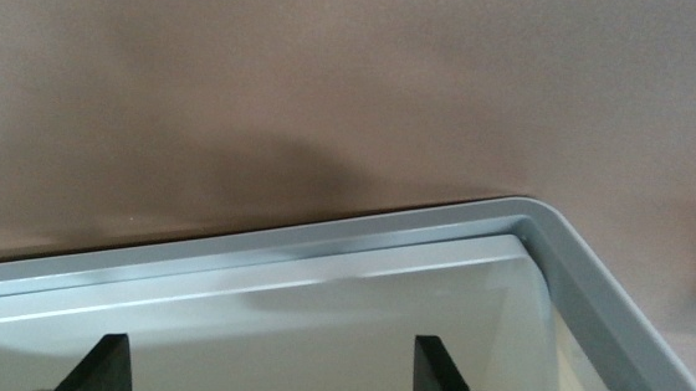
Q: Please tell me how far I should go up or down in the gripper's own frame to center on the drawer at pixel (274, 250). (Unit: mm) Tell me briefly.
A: 33 millimetres up relative to the gripper axis.
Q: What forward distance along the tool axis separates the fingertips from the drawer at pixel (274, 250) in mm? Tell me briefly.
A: About 27 millimetres.
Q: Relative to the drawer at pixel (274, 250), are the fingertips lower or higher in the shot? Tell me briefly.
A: In the shot, the fingertips appear lower than the drawer at pixel (274, 250).
